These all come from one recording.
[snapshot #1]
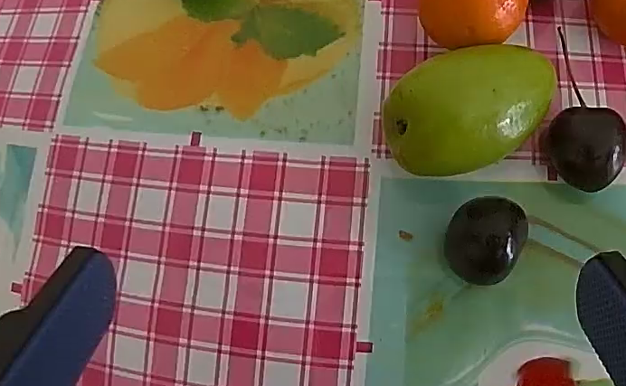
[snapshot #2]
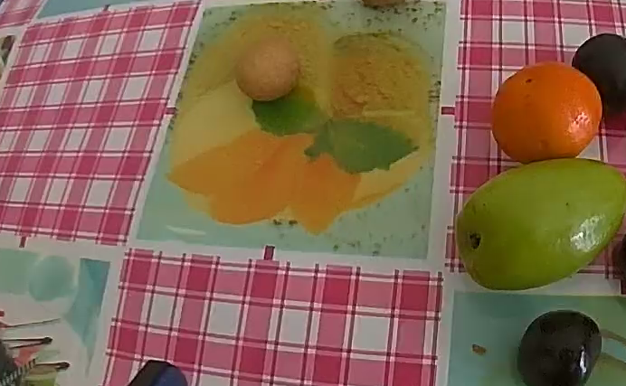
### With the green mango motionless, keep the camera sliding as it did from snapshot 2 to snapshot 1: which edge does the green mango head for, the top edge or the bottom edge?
The top edge.

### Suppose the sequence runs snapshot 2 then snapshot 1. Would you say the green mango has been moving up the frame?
Yes.

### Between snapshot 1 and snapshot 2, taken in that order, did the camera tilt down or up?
Up.

